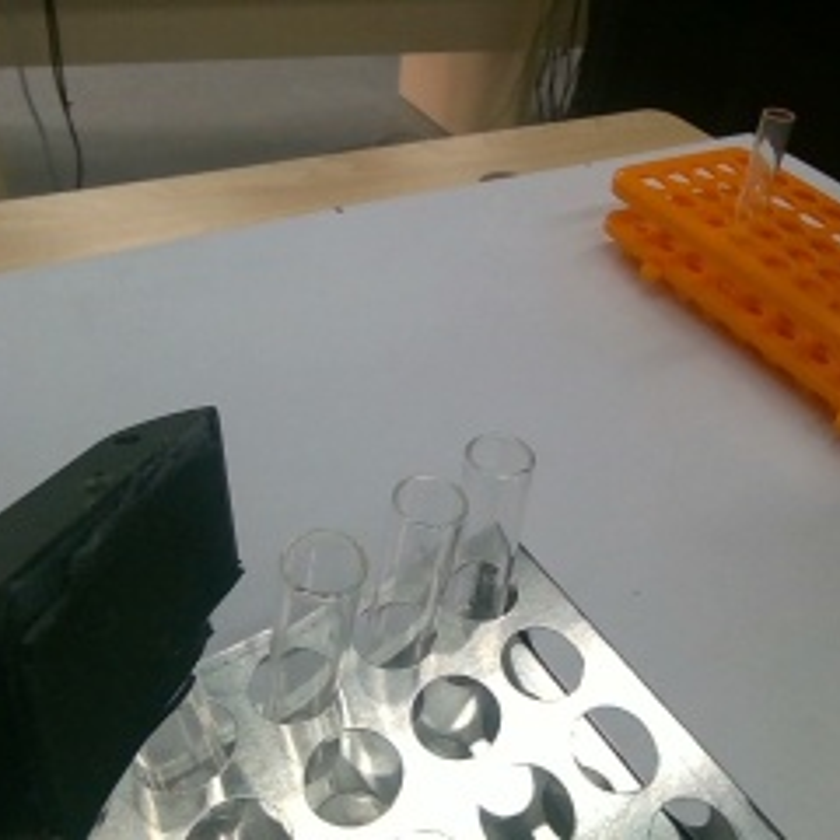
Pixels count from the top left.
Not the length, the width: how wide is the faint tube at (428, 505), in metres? 0.012 m
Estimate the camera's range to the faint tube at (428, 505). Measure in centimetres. 14.7 cm
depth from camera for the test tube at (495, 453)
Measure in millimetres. 159 mm
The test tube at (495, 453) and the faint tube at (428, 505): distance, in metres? 0.020 m
